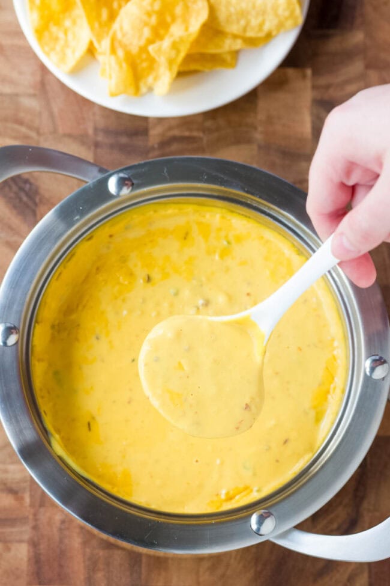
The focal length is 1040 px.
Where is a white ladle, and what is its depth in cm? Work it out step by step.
Position in the image: (219, 359)
Edges: (162, 413), (331, 252)
Apparent span = sqrt((331 - 162)**2 + (413 - 252)**2) = 233 px
True span ~ 12.8 cm
Depth = focal length * true span / apparent span = 1040 * 12.8 / 233 = 57.1 cm
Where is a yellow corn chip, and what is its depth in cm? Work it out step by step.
Position in the image: (223, 41)
Edges: (193, 41), (270, 39)
Apparent span = sqrt((270 - 193)**2 + (41 - 39)**2) = 77 px
True span ~ 4.6 cm
Depth = focal length * true span / apparent span = 1040 * 4.6 / 77 = 62.1 cm
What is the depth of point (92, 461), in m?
0.608
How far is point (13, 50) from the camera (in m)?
0.653
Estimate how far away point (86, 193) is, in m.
0.586
